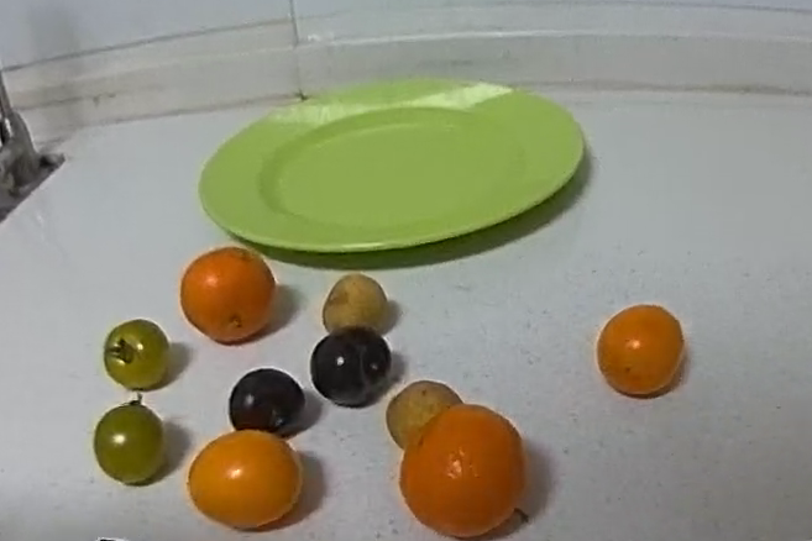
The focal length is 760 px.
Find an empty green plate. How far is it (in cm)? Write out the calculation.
Position in the image: (391, 166)
Edge pixels: (198, 187), (586, 147)
Apparent span = sqrt((586 - 198)**2 + (187 - 147)**2) = 390 px
Real span ~ 21.8 cm
Depth = focal length * real span / apparent span = 760 * 21.8 / 390 = 42.5 cm
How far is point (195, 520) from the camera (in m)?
0.243
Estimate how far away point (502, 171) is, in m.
0.413
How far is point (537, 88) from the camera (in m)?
0.539
